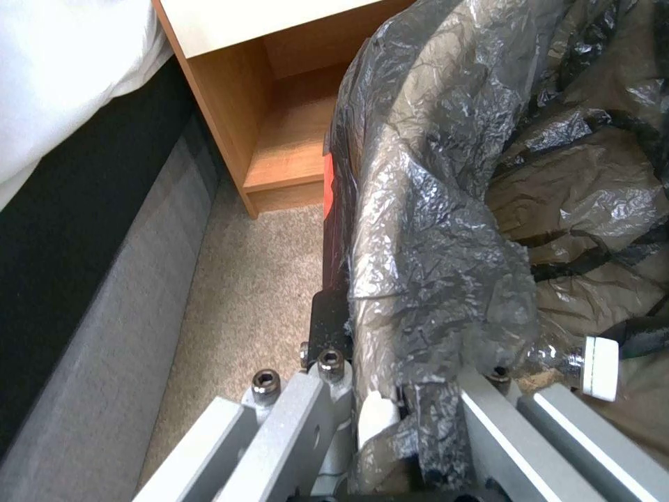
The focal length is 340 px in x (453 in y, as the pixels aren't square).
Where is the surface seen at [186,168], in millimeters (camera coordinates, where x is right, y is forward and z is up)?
(-294, 681, 127)

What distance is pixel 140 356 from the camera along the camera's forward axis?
1.704ft

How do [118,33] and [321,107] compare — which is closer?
[118,33]

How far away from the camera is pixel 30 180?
1.164 feet

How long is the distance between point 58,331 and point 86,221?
10.4 centimetres

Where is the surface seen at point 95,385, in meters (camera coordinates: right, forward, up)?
(-0.309, 0.438, -0.129)

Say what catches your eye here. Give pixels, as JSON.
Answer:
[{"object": "crinkled black liner", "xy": [433, 209]}, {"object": "white cap", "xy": [598, 359]}]

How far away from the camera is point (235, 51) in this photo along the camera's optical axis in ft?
2.167

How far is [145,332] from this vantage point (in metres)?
0.533

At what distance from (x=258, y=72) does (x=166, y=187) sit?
288 millimetres

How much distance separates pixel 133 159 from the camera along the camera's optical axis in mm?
498

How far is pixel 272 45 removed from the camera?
792mm

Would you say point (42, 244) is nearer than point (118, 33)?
Yes

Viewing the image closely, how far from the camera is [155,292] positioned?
1.849 ft

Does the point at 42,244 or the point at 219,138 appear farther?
the point at 219,138

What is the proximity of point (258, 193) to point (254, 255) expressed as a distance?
0.096m

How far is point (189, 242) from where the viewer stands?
0.671 metres

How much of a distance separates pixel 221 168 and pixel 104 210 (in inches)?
15.14
